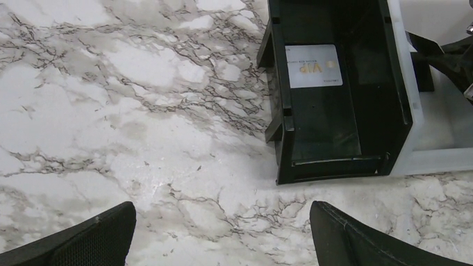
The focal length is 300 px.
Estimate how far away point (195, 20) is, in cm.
35.4
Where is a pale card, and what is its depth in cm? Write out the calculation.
Location: (314, 66)
Edge pixels: (312, 45), (315, 87)
Span in the image = √((315 − 312)² + (87 − 45)²) = 42 px
Actual span ≈ 5.2 cm
Depth = focal length × actual span ÷ span in the image = 300 × 5.2 ÷ 42 = 37.1 cm
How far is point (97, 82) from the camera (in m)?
0.33
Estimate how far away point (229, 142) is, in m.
0.33
